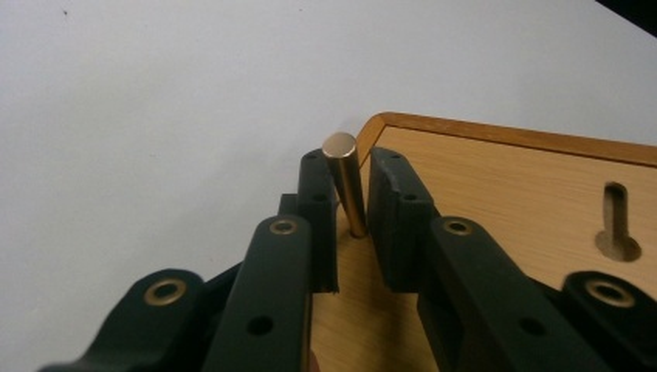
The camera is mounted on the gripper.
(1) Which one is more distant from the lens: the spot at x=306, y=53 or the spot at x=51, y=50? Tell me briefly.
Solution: Farther: the spot at x=306, y=53
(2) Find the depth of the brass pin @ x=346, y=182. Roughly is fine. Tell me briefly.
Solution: 9 centimeters, roughly.
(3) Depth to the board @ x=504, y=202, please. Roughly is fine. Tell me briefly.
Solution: 13 centimeters.
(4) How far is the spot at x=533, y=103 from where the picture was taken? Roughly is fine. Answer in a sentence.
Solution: I'd estimate 21 centimeters.
